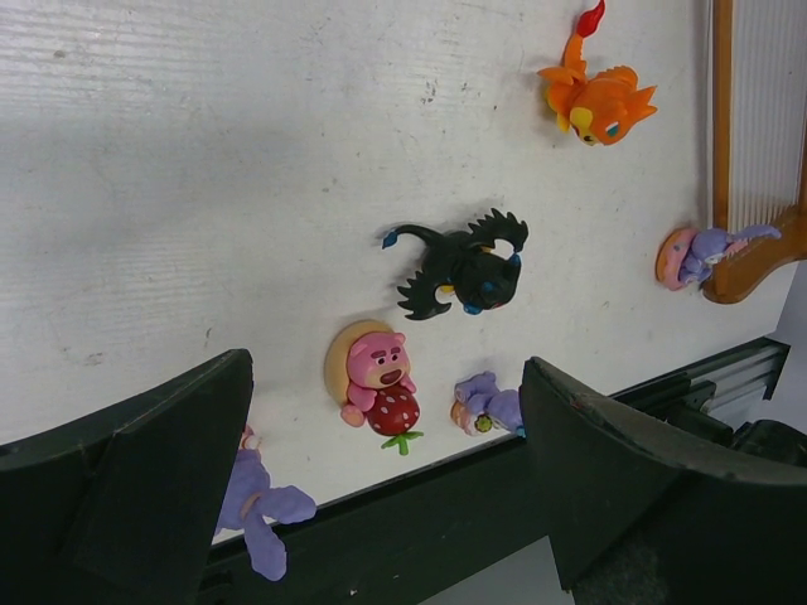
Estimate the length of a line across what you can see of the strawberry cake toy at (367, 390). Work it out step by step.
Real size: about 4.9 cm
Endpoints: (333, 398), (412, 381)
Size in the image = sqrt((412 - 333)^2 + (398 - 381)^2) = 81 px
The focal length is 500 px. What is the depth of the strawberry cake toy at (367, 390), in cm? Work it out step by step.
Distance = focal length * real size / size in the image = 500 * 4.9 / 81 = 30.2 cm
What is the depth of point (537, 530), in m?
0.517
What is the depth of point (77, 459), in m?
0.072
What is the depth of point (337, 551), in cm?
36.2
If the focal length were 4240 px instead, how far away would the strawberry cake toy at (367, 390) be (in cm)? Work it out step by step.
Distance = focal length * real size / size in the image = 4240 * 4.9 / 81 = 256.5 cm
